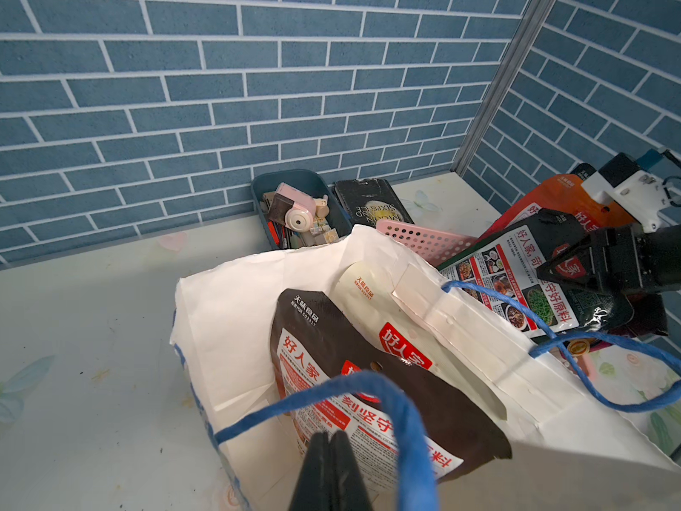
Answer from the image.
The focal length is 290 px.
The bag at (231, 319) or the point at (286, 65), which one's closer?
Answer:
the bag at (231, 319)
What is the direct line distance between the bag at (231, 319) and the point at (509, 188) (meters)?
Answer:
0.836 meters
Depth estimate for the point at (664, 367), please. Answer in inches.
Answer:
22.6 inches
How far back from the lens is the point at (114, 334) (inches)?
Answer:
16.8 inches
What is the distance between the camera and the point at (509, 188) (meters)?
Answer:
0.814 meters
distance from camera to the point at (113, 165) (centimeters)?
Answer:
46.3 centimeters
